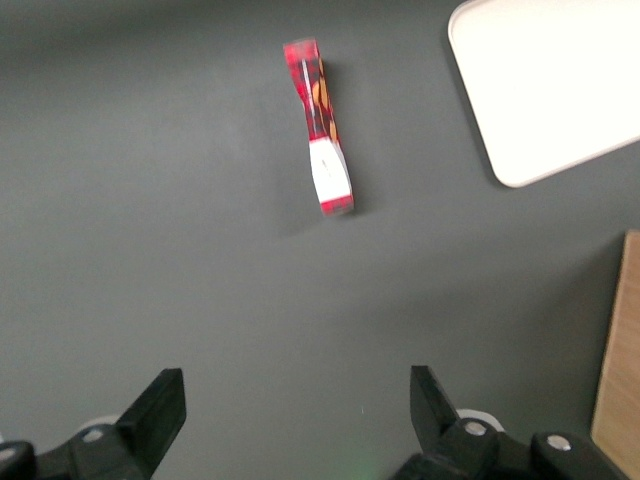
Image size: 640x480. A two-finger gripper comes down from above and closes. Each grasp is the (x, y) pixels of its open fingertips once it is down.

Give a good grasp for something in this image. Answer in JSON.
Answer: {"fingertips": [[301, 139], [343, 128]]}

